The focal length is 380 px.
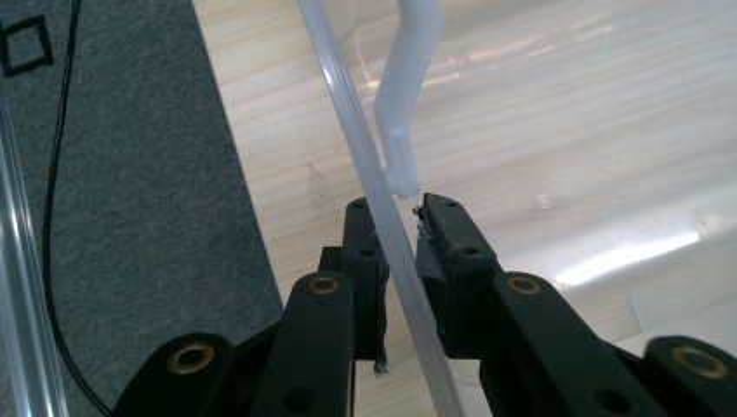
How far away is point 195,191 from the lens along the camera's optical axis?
2.600ft

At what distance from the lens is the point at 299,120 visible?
0.578 ft

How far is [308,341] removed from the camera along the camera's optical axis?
6.0 cm

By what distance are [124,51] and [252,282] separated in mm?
586

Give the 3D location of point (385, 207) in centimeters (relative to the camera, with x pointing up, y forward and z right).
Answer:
(0.0, 8.8, 0.4)

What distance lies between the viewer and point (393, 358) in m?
0.165

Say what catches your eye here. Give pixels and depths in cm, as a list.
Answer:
- box wall [395,252]: 8.6 cm

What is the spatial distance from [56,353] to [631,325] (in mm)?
989

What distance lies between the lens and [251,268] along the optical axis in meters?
0.775

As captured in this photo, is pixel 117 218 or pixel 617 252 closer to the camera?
pixel 617 252

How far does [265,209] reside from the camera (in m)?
0.172

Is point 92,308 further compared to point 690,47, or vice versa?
point 92,308

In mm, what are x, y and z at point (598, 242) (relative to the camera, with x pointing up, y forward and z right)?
(-15, 170, 104)

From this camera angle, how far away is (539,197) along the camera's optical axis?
0.172m

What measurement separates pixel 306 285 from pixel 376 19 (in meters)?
0.151

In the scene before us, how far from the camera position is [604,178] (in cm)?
17.3

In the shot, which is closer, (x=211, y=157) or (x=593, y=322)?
(x=593, y=322)

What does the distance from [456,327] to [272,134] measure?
129 millimetres
